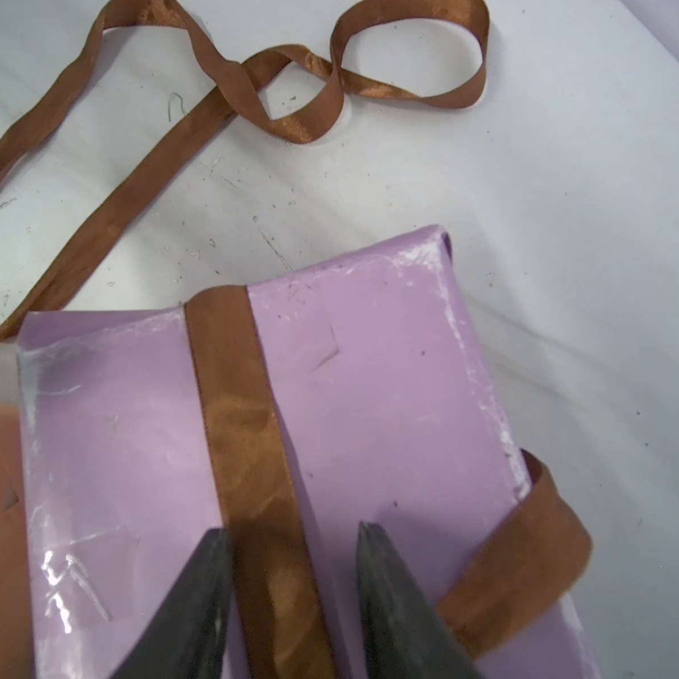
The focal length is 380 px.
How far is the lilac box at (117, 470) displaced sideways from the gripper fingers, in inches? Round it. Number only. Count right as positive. -2
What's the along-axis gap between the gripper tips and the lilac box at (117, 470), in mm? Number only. 12
